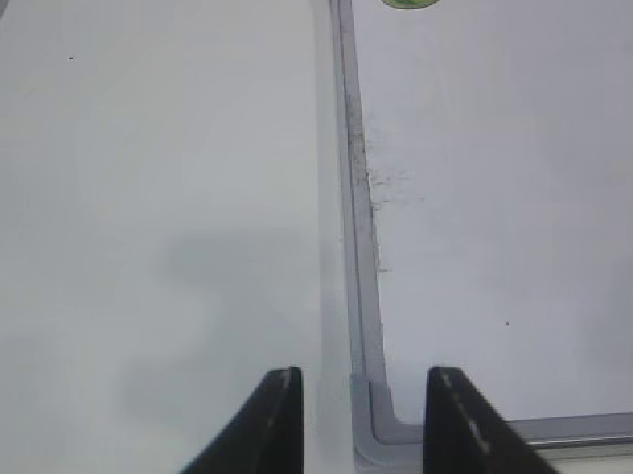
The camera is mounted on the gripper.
(1) Would you say the pale table @ x=128, y=213 lies more than 30 centimeters from where the camera is? Yes or no?
Solution: yes
(2) is the point at x=428, y=38 closer than 66 centimeters to the camera
Yes or no?
Solution: yes
(3) Work out whether the point at x=208, y=270 or the point at x=140, y=411 is the more distant one.
Solution: point at x=208, y=270
(4) closer one? the point at x=340, y=351 / the point at x=365, y=65
Solution: point at x=340, y=351
